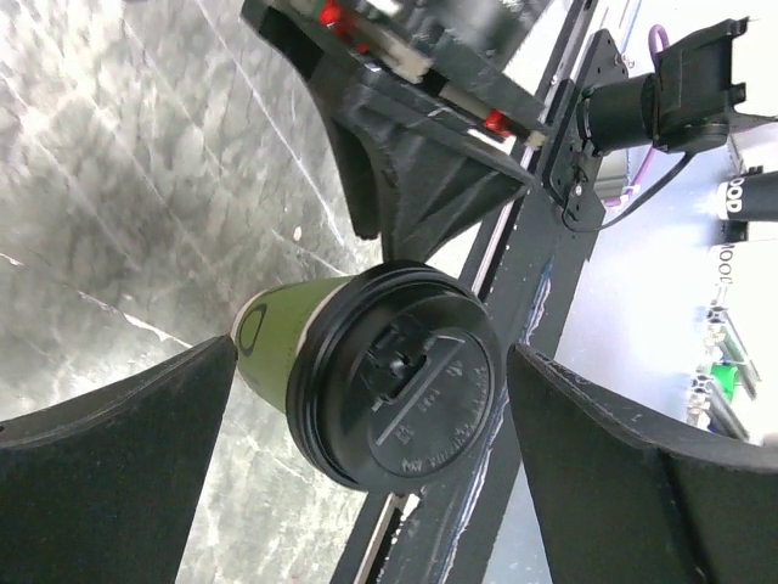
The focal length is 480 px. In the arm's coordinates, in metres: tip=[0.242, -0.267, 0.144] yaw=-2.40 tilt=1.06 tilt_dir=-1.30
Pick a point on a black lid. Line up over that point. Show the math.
Black lid: at (395, 380)
Where the gripper would land: (350, 348)
Offset right in the image ≈ 0.016 m
Offset up in the image ≈ -0.012 m
Image right, in the arm's axes = (cos(yaw), sin(yaw)) = (cos(-2.40), sin(-2.40)) = (-0.737, -0.675)
Image up, in the arm's axes = (-sin(yaw), cos(yaw)) = (0.675, -0.737)
Move = offset right × image right + offset up × image up = 0.016 × (-0.737, -0.675) + (-0.012) × (0.675, -0.737) = (-0.020, -0.002) m
New position = tip + move = (0.242, -0.267) + (-0.020, -0.002) = (0.222, -0.269) m
Length of the move = √((-0.020)² + (-0.002)²) = 0.02010 m
Lined up before the move (within 0.02 m)? 0.02010 ≥ 0.02, so no
